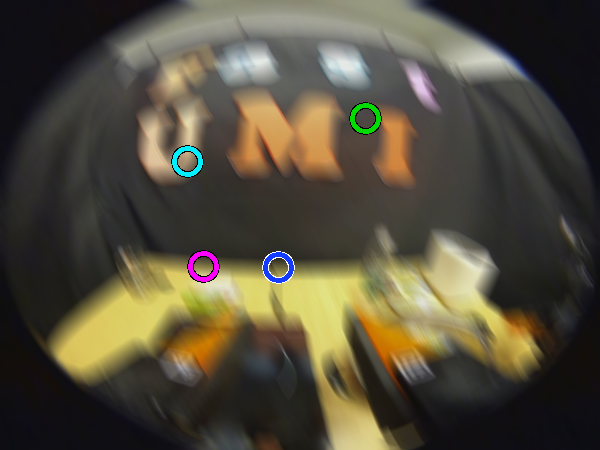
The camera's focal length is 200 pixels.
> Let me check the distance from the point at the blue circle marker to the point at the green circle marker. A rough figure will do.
696 mm
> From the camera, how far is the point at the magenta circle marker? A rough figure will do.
702 mm
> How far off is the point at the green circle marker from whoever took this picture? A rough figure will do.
580 mm
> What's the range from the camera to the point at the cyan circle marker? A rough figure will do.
574 mm
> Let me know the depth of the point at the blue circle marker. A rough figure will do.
726 mm
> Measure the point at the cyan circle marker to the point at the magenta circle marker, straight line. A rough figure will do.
447 mm
